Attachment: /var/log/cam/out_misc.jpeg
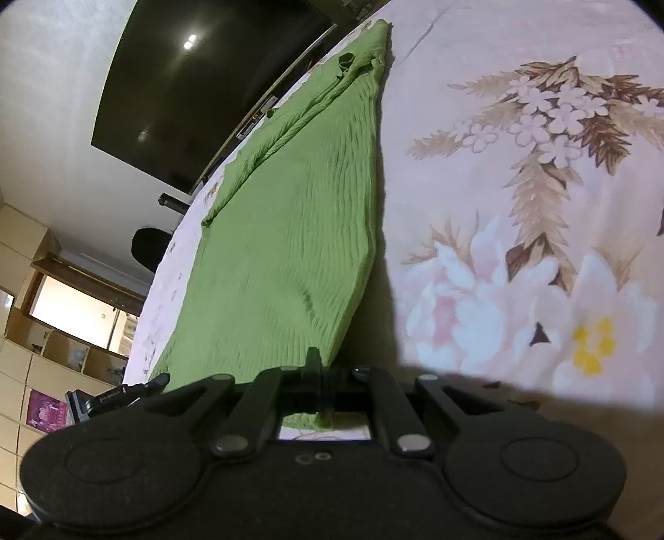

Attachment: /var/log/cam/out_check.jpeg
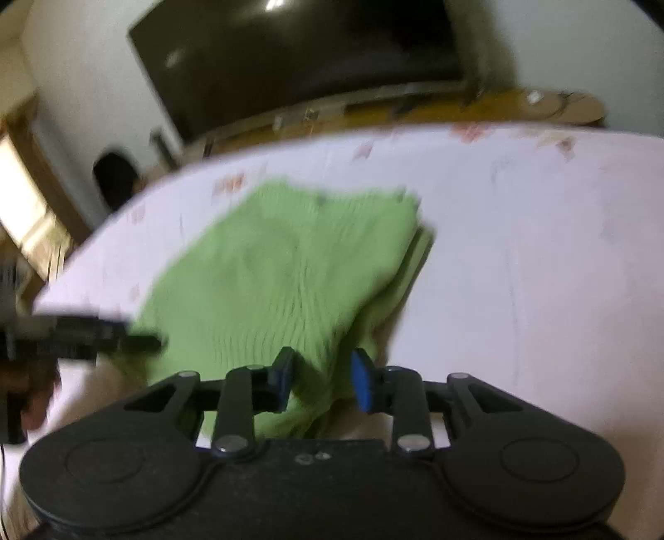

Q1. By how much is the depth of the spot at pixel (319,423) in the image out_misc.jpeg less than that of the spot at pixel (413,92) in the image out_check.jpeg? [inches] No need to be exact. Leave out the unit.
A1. 26

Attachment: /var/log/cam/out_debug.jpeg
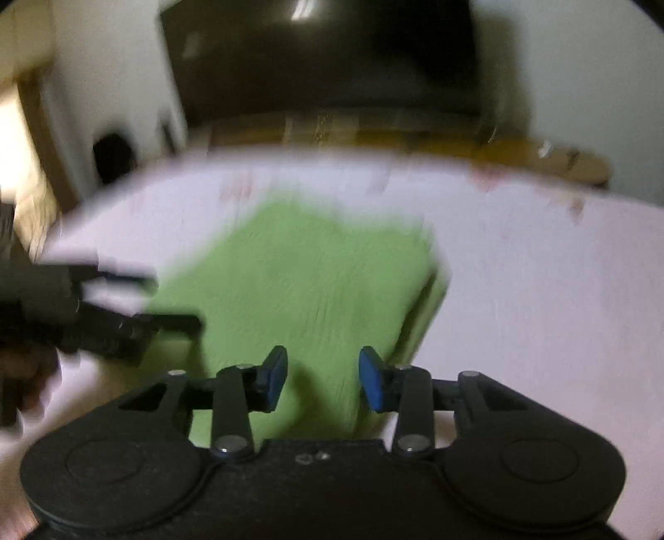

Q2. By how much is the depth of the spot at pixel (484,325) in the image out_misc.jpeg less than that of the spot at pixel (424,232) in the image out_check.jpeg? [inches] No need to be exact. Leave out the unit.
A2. 7

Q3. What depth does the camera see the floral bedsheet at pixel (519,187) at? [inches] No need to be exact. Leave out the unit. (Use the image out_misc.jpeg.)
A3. 4

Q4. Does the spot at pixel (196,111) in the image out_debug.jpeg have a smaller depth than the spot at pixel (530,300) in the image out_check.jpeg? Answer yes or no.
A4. no

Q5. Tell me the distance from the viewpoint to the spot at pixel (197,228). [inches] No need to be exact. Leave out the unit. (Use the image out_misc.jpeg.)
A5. 26

